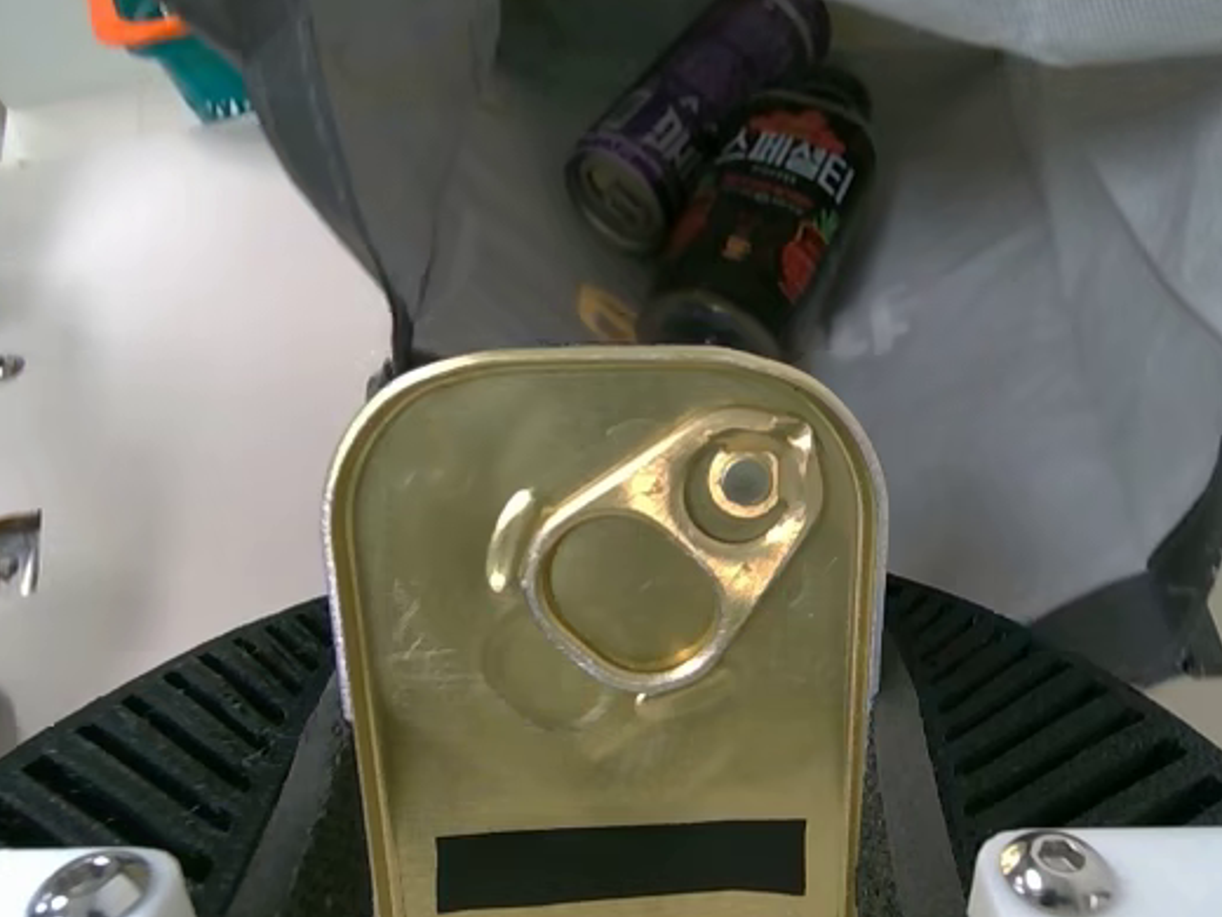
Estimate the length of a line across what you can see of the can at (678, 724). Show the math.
Actual size ≈ 5.1 cm
Endpoints: (353, 724), (865, 724)
Size in pixels = 865 - 353 = 512 px
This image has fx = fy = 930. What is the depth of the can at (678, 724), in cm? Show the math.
Distance = focal length * actual size / size in pixels = 930 * 5.1 / 512 = 9.3 cm
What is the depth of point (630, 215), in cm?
39.3
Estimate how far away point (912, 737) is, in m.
0.087
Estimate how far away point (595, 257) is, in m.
0.404
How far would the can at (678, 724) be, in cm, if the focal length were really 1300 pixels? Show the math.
Distance = focal length * actual size / size in pixels = 1300 * 5.1 / 512 = 12.9 cm
